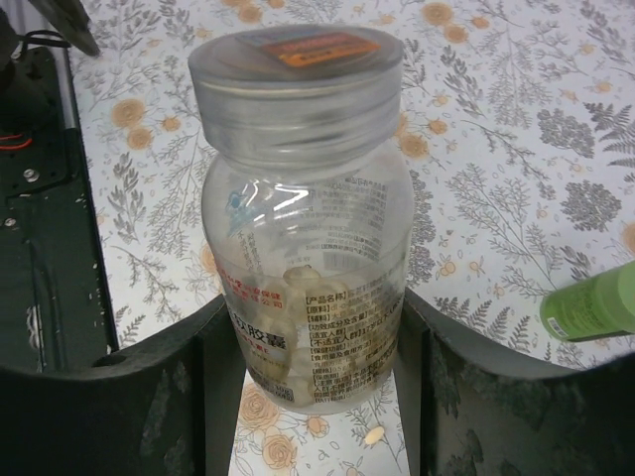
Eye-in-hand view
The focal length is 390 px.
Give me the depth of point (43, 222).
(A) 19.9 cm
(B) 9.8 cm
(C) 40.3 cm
C
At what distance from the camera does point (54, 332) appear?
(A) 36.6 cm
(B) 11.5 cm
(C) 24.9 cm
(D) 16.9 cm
A
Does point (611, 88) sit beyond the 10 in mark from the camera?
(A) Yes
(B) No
A
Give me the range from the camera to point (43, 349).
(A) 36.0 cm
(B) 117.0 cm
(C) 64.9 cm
A
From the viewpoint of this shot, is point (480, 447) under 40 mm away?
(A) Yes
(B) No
B
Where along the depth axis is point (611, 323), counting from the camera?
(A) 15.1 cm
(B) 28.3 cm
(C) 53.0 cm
B
